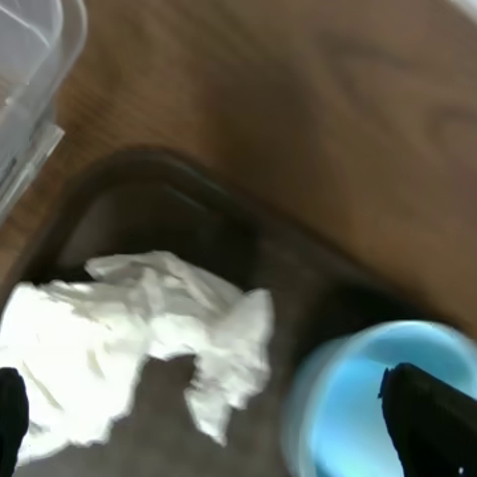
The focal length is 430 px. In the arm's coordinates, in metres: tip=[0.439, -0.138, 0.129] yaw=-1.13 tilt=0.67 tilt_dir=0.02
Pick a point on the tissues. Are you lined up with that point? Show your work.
Tissues: at (127, 337)
Going straight down, the gripper lands at: (133, 350)
Offset right in the picture ~ -0.002 m
Offset up in the picture ~ 0.005 m
Picture right, in the arm's axes = (cos(yaw), sin(yaw)) = (cos(-1.13), sin(-1.13)) = (0.427, -0.904)
Picture up, in the arm's axes = (-sin(yaw), cos(yaw)) = (0.904, 0.427)
Move = offset right * picture right + offset up * picture up = -0.002 * (0.427, -0.904) + 0.005 * (0.904, 0.427) = (0.004, 0.004) m
Goal = tip + move = (0.439, -0.138) + (0.004, 0.004) = (0.443, -0.134) m
Length of the move = sqrt(0.004**2 + 0.004**2) = 0.006 m
Lined up (within 0.02 m)? 0.006 < 0.02, so yes
